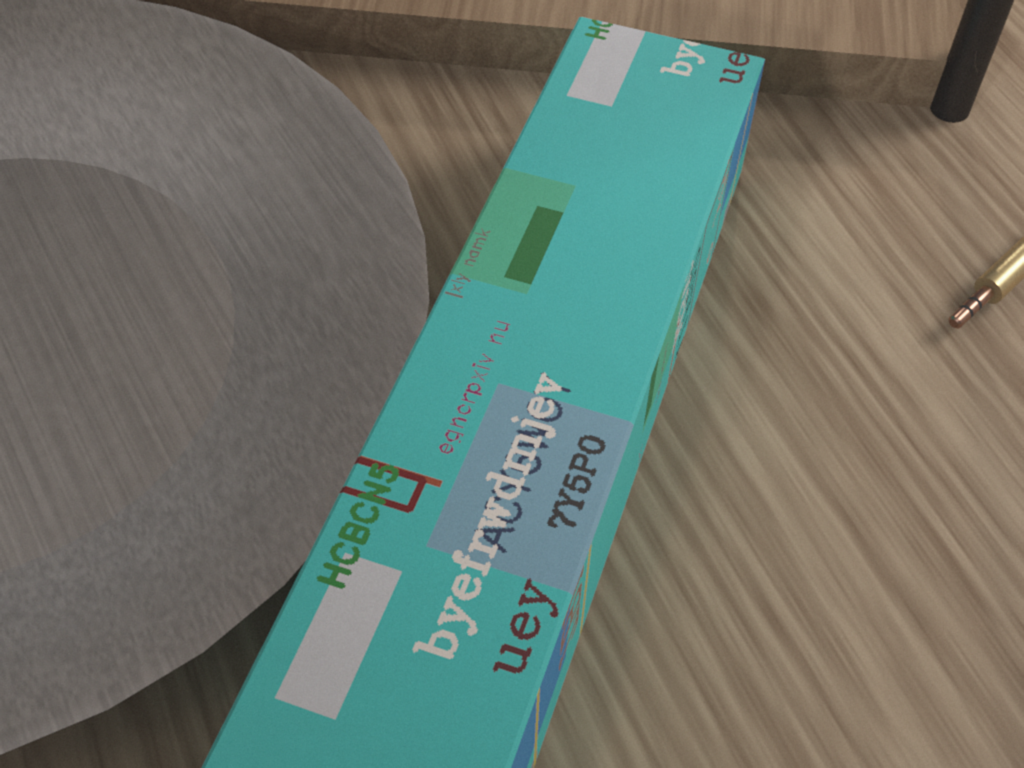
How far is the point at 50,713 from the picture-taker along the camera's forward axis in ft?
0.708

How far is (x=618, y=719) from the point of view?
23.6cm

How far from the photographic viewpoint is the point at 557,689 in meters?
0.231

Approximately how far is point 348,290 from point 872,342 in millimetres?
120

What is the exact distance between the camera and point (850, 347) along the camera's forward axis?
0.942 ft

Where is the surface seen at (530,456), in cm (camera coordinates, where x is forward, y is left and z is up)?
(22.6, -0.3, -1.3)

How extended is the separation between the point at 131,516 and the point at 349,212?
85 millimetres

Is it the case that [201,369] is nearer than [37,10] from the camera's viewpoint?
Yes

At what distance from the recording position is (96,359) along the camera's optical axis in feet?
0.917

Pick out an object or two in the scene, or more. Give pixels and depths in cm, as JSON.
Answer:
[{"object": "plug", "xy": [993, 284], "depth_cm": 29.0}]

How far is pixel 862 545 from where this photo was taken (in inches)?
10.14

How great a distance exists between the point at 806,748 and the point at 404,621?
0.269ft

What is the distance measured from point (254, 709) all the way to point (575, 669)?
0.225 feet

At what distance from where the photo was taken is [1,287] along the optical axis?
0.957ft

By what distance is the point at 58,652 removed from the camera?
22.8 centimetres

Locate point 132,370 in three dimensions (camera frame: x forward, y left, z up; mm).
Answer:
(278, 84, 3)

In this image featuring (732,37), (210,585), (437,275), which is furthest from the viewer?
(732,37)

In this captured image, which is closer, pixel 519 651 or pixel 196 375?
pixel 519 651
